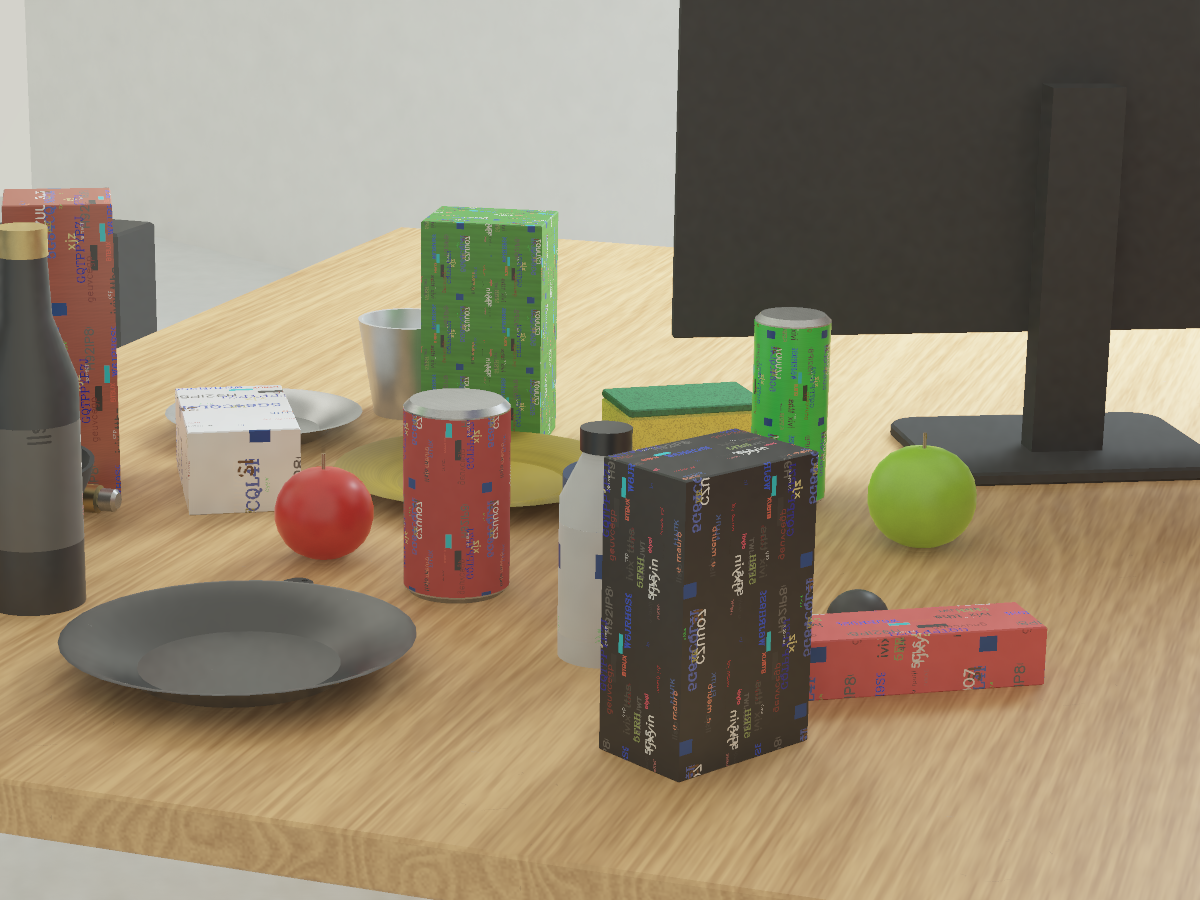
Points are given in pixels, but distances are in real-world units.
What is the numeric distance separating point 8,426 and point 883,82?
69.5cm

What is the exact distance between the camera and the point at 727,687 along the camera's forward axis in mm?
1339

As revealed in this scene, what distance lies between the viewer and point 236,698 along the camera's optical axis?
4.588ft

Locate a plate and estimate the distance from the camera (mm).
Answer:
(237, 641), 1518 mm

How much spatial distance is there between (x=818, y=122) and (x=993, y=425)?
29.6cm

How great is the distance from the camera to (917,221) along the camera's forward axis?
1910 mm

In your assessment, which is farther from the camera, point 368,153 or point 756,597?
point 368,153

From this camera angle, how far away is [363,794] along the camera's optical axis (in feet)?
4.293

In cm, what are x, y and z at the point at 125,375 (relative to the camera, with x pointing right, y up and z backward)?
(-39.5, 6.2, -217.5)

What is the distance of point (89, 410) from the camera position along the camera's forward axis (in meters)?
1.796

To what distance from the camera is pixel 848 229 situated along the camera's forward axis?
1.903 m

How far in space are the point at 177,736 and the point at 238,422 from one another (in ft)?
1.465

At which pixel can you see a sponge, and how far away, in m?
(678, 410), 1.958 m

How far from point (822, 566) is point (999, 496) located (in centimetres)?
22.3

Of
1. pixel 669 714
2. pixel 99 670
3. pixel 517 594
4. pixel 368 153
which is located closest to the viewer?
pixel 669 714

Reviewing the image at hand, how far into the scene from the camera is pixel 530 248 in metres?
1.924

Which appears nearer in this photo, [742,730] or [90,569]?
[742,730]

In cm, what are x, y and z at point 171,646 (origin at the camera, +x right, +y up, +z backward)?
(-24.7, -11.3, -150.7)

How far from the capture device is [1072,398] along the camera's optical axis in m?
1.936
